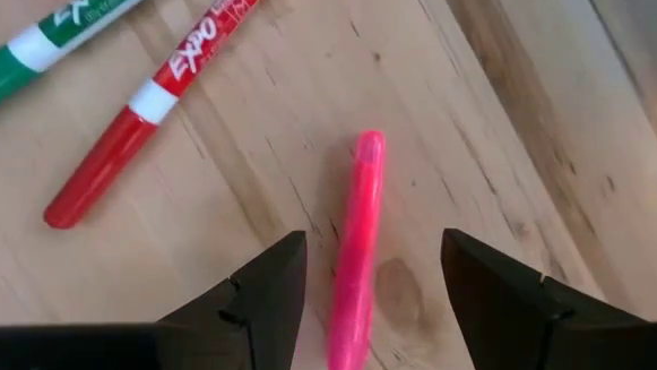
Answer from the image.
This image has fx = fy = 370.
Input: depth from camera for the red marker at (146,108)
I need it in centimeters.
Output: 12.0 cm
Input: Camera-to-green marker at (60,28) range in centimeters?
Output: 12.0 cm
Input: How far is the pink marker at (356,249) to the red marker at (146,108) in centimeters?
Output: 8.3 cm
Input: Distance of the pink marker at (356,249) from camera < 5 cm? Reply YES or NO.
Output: NO
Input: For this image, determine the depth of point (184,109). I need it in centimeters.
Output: 13.0 cm
